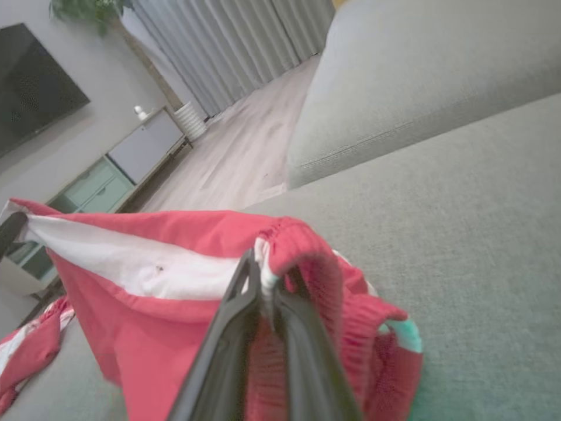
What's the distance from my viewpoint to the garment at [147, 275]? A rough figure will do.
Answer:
Looks like 177 mm.
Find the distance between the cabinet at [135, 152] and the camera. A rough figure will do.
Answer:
It's roughly 2386 mm from the lens.
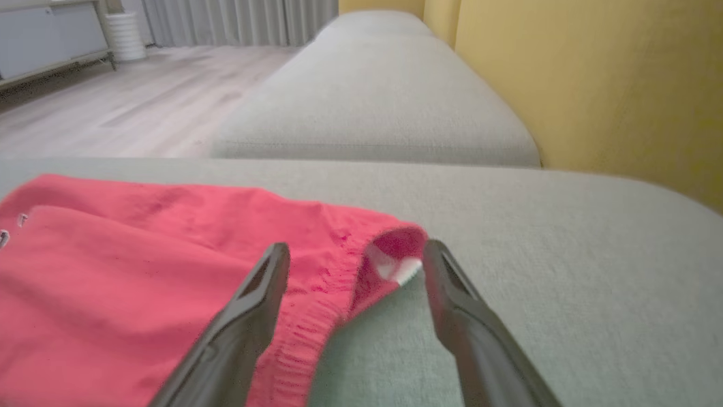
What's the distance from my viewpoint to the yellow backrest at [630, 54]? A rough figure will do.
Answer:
Looks like 413 mm.
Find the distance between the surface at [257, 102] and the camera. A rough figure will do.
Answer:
It's roughly 623 mm from the lens.
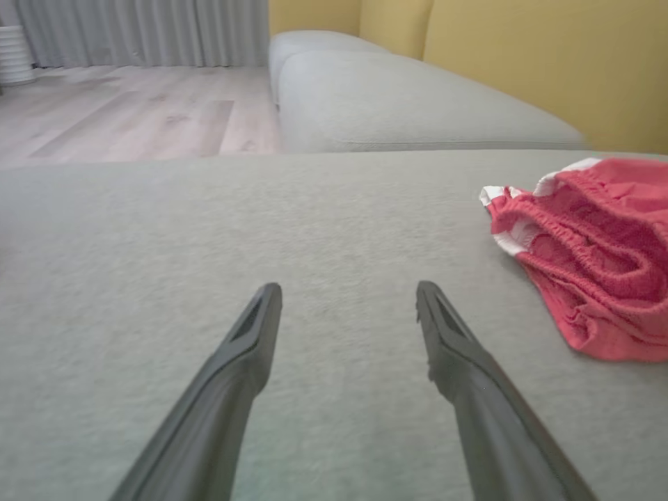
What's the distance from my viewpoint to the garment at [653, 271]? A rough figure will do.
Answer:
Looks like 156 mm.
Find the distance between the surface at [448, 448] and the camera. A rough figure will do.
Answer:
It's roughly 123 mm from the lens.
